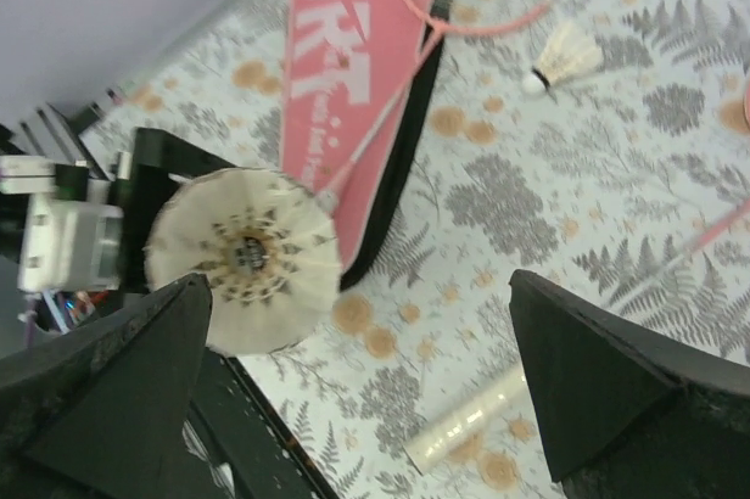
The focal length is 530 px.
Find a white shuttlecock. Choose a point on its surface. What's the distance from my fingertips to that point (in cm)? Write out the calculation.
Where the fingertips would meet: at (358, 281), depth: about 14.9 cm
White shuttlecock: at (244, 229), depth: about 19.4 cm
Ahead = object depth - fingertip depth = 19.4 - 14.9 = 4.5 cm
Right of the fingertips: about -4.2 cm
Down from the fingertips: about -1.4 cm
Distance = sqrt(ahead^2 + right^2 + down^2) = sqrt(4.5^2 + (-4.2)^2 + (-1.4)^2) = 6.3 cm
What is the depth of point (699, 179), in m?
0.49
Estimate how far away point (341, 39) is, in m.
0.66
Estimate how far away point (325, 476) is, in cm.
45.8
